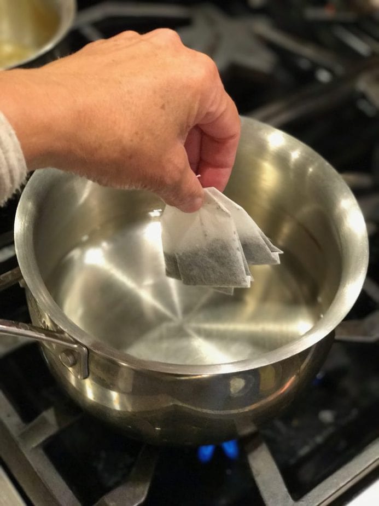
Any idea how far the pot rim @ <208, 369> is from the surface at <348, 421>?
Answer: approximately 19.6 cm
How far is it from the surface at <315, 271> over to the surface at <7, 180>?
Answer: approximately 26.7 cm
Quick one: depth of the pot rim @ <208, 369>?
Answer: approximately 49.5 cm
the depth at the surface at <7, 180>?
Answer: approximately 47.5 cm
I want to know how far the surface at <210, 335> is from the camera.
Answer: approximately 64.3 cm
